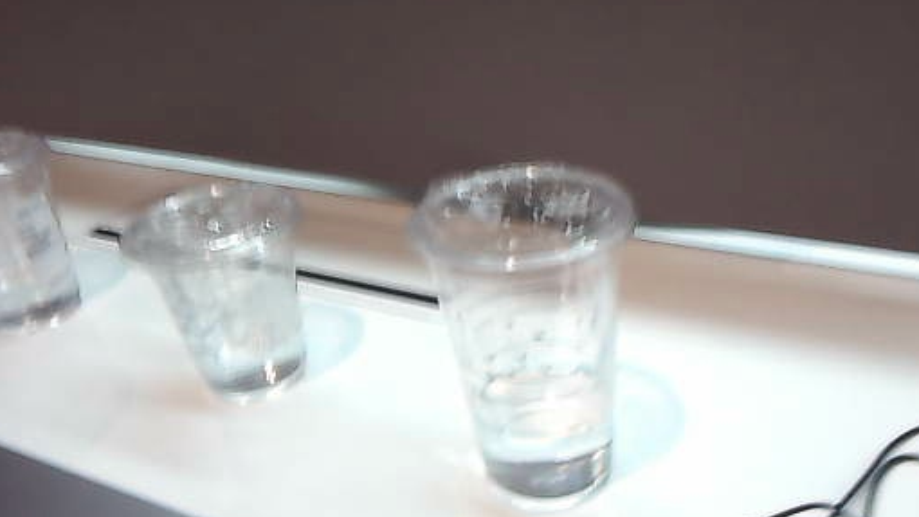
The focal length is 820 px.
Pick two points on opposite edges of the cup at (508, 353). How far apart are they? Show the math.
Actual size ≈ 15.4 cm
Endpoints: (496, 484), (527, 165)
Apparent size = √((527 - 496)² + (484 - 165)²) = 321 px
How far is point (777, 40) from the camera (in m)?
0.507
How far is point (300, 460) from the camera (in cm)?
43.7
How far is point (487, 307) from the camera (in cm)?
32.7
